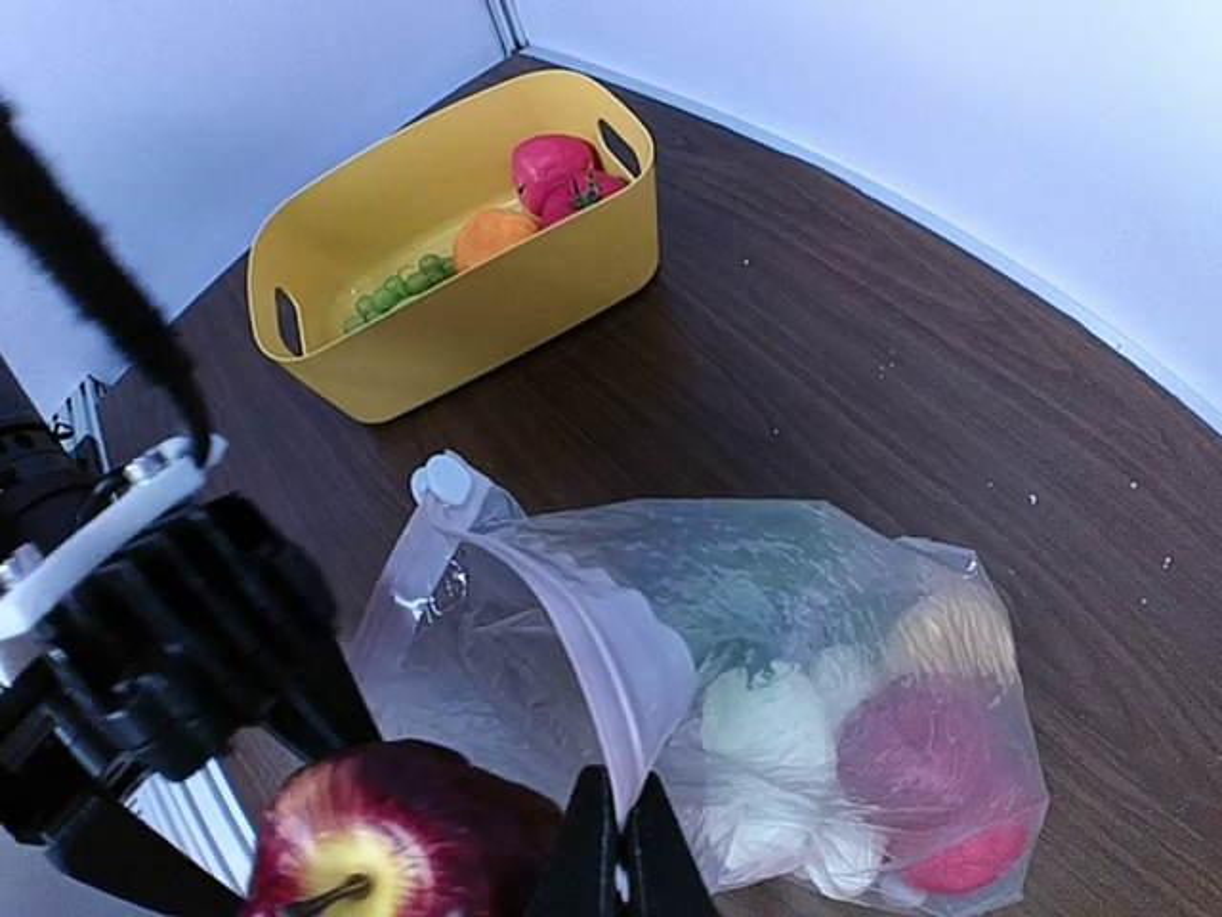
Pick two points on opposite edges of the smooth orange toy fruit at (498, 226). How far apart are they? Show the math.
Physical size ≈ 6.0 cm
Opposite edges: (455, 251), (522, 214)
Size in the image = √((522 - 455)² + (251 - 214)²) = 77 px
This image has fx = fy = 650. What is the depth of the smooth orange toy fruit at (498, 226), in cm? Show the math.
Distance = focal length · physical size / size in the image = 650 · 6.0 / 77 = 50.6 cm
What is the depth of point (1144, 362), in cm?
38.7
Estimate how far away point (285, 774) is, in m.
0.37
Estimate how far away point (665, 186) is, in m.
0.55
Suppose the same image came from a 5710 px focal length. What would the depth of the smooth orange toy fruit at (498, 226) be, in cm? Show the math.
Distance = focal length · physical size / size in the image = 5710 · 6.0 / 77 = 444.9 cm
